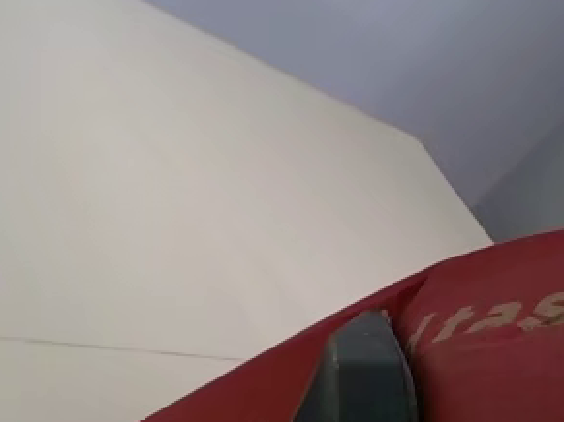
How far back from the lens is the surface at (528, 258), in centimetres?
That's 8.4cm.
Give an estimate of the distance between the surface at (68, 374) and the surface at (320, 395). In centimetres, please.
Estimated: 24.9cm.
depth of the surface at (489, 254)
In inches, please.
Somewhere near 3.6in.
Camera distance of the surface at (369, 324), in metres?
Close to 0.083m.
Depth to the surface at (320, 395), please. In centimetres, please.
The depth is 7.1cm.
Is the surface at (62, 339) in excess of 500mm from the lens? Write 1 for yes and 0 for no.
0
